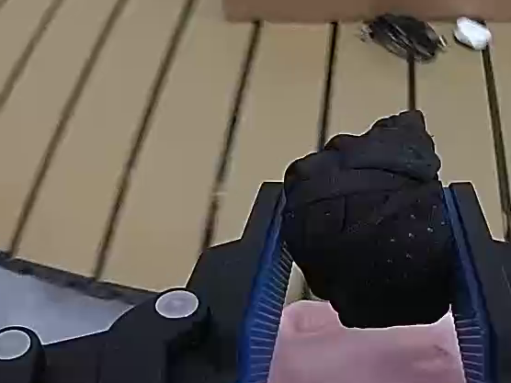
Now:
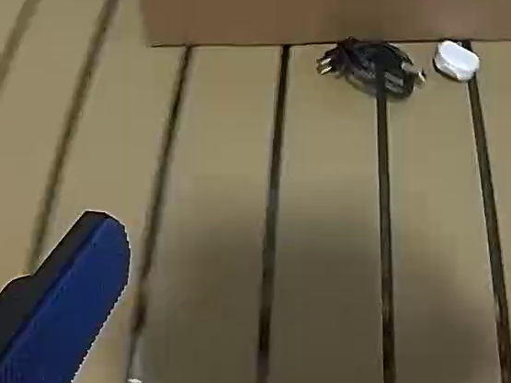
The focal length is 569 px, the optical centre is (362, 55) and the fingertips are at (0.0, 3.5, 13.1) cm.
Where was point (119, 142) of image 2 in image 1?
[201, 91]
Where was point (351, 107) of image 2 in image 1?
[387, 67]
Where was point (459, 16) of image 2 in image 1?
out of view
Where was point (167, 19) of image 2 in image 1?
out of view
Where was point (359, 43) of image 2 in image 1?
[394, 17]
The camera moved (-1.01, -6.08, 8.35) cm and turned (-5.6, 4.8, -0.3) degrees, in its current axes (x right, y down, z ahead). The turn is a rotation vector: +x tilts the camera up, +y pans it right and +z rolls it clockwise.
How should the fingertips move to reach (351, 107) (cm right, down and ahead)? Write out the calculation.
In image 1: (387, 67)
Lens distortion: small
Without the rotation = (387, 67) rotated by (5.6, -4.8, 0.3) degrees = (339, 11)
Disparity in y = 11 − 107 = -96 px
Pixels from centre = 11 − 55 = -44 px
Depth = (focal length × move down − pixels from centre × move ahead) / disparity = (569 × (-6.08) − (-44) × 8.35) / (-96) = (-3459.52 − (-367.4)) / (-96) = -3092.12 / (-96) = 32.2 cm
Right of the camera = (x − centre x) × depth / focal length = (351 − 362) × 32.2 / 569 = -0.6 cm
Down from the camera = (y − centre y) × depth / focal length = (107 − 55) × 32.2 / 569 = 2.9 cm
Offset = (right, down, depth) − fingertips = (-0.6, 2.9, 32.2) − (0.0, 3.5, 13.1) = (-0.6, -0.6, 19.1) cm
If I closed now, would that point be between the fingertips? no
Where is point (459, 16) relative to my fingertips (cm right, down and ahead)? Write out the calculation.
In image 1: out of view, so can't triangulate
Depth ≈ 34.8 cm
Right of the camera = (x − centre x) × depth / focal length = (459 − 362) × 34.8 / 569 = 5.9 cm
Down from the camera = (y − centre y) × depth / focal length = (16 − 55) × 34.8 / 569 = -2.4 cm
Offset = (right, down, depth) − fingertips = (5.9, -2.4, 34.8) − (0.0, 3.5, 13.1) = (5.9, -5.9, 21.7) cm
If I closed now, would that point be between the fingertips? no
